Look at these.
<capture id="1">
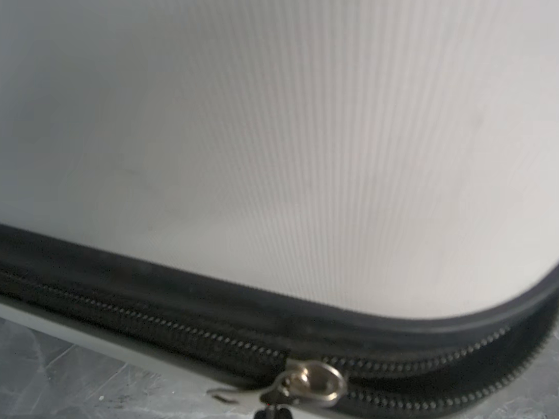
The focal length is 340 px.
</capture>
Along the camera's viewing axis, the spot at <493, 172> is 4.9 cm out.
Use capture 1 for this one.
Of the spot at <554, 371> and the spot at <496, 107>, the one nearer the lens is the spot at <496, 107>.
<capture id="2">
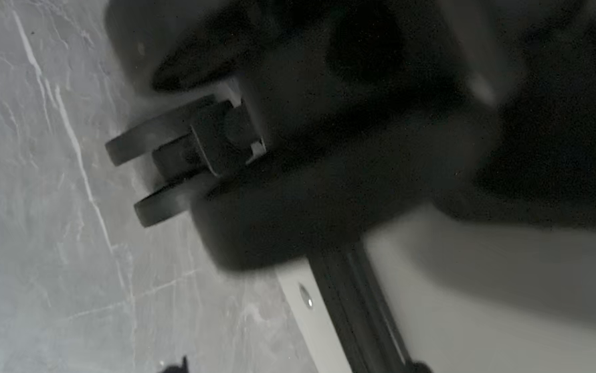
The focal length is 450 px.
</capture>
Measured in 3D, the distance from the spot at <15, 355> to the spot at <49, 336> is 1.6 cm.
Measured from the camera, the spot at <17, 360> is 23.3 cm away.
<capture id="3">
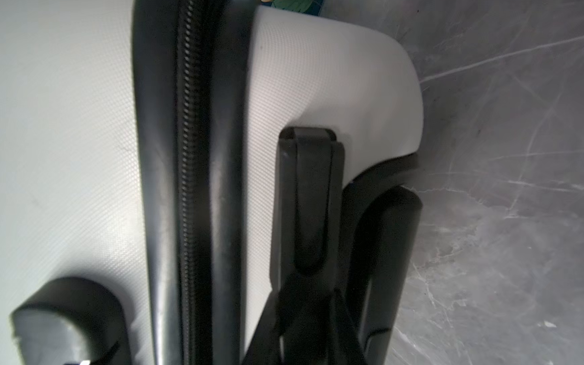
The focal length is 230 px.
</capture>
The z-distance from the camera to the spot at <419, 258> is 26.3 cm.
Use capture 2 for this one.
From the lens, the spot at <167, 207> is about 22.7 cm away.
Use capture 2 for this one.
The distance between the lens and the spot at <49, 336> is 23.7 cm.
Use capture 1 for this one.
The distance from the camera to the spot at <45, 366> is 25.6 cm.
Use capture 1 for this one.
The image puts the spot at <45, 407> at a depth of 24.3 cm.
